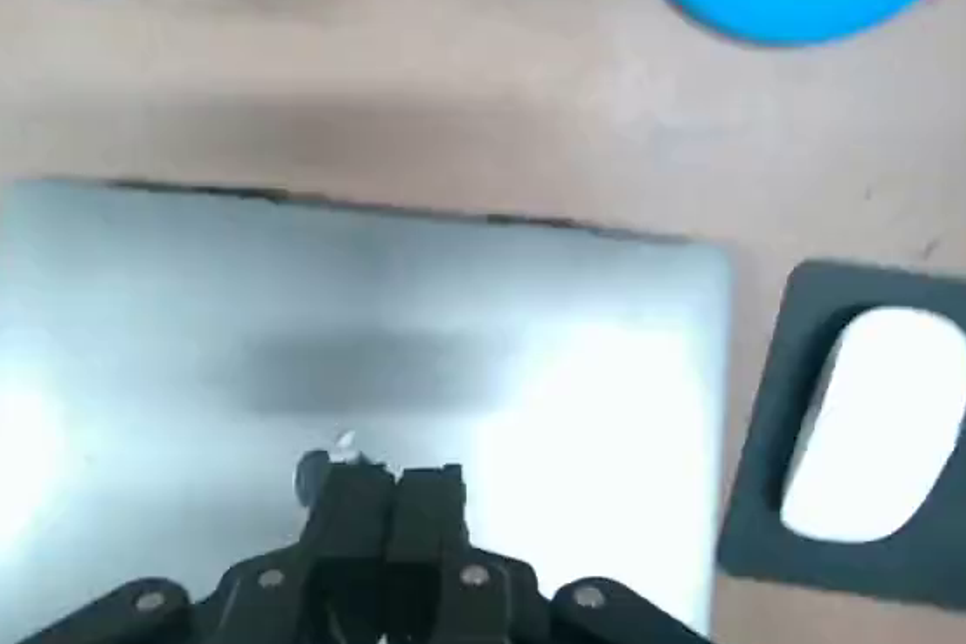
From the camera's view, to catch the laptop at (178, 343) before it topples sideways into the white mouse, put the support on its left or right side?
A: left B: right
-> B: right
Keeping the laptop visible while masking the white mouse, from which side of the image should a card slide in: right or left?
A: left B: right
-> B: right
